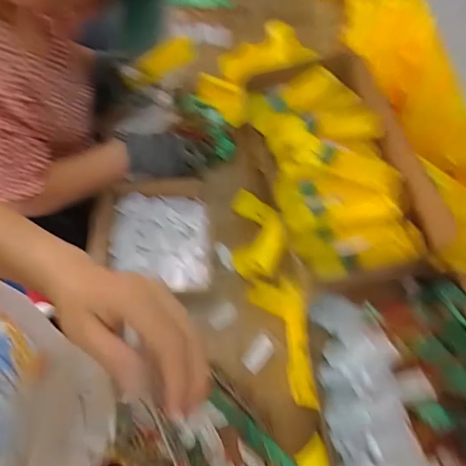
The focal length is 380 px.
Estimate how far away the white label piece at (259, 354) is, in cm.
63.0
